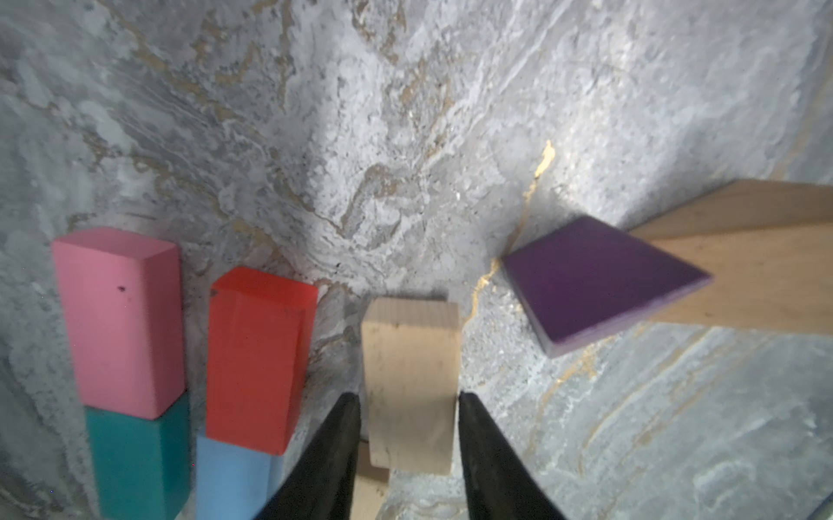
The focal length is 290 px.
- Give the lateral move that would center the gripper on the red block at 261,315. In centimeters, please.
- 4.5 centimeters left.
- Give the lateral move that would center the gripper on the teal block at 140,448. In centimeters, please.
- 10.2 centimeters left.
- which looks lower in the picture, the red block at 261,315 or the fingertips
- The fingertips.
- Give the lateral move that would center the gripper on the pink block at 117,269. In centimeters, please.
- 8.7 centimeters left.
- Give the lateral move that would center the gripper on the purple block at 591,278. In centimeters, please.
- 4.1 centimeters right.
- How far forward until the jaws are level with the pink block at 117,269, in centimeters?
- 1.2 centimeters.
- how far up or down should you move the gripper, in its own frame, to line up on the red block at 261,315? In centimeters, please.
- 3.1 centimeters up.
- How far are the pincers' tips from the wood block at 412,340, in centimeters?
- 2.9 centimeters.
